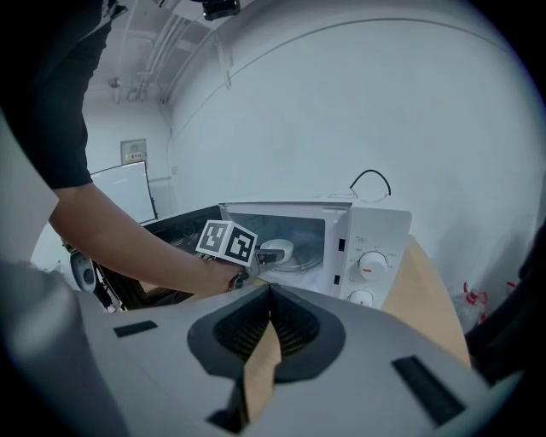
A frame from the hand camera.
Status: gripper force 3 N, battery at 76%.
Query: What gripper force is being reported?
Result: The reported gripper force is 3 N.
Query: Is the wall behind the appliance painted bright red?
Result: No, the wall is a plain whitish colour.
Query: Need depth of the point at column 287, row 249 from the camera. [centimeters] Roughly is fine. Leave out the unit.
Result: 34
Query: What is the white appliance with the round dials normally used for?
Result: Heating food
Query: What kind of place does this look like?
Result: It looks like an indoor room with plain white walls and pipes along the ceiling.
